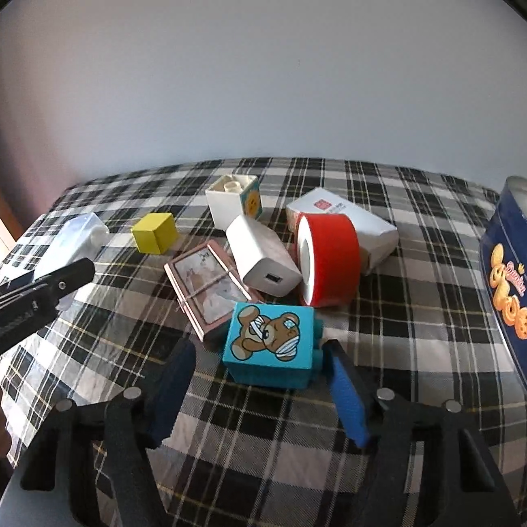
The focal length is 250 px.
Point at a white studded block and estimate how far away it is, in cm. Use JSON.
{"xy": [232, 202], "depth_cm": 17.6}
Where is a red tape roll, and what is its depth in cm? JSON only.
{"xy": [329, 259], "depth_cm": 10.9}
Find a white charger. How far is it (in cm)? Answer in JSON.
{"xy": [262, 259], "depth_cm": 12.8}
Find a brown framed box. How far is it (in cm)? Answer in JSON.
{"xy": [210, 283], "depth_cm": 14.8}
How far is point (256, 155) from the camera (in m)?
0.315
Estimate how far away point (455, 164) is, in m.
0.233
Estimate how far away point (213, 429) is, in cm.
10.6
